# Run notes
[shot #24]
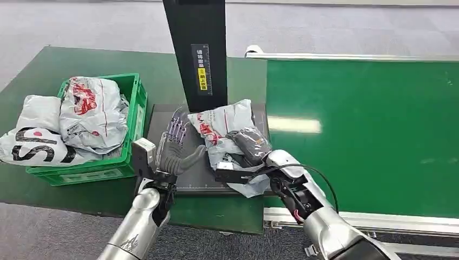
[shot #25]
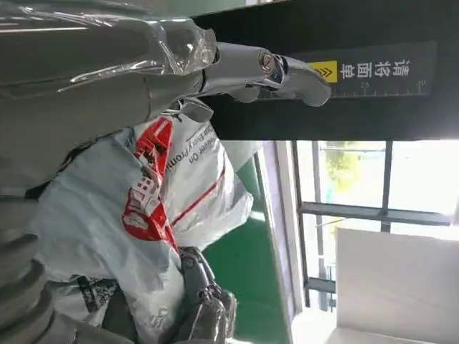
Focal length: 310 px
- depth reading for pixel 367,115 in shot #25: 0.32 metres
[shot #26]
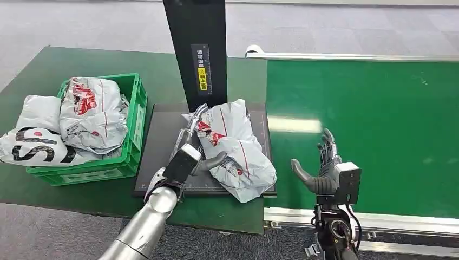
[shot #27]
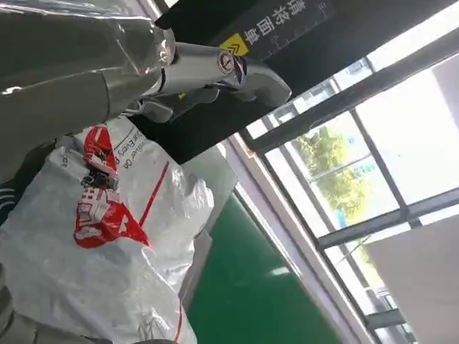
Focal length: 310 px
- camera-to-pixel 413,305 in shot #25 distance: 2.04 metres
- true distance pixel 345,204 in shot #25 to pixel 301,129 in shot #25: 2.29 metres
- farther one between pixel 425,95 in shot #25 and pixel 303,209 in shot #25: Pixel 303,209 in shot #25
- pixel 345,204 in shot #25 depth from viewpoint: 2.46 metres
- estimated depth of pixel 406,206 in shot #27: 2.15 metres
